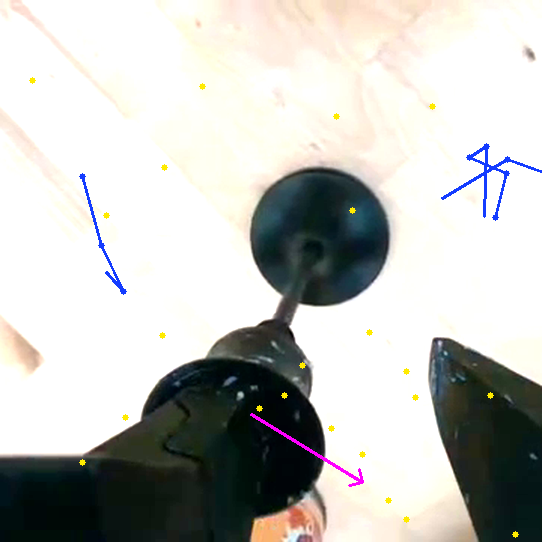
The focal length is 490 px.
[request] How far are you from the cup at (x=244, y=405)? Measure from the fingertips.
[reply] Roughly 1.5 in.
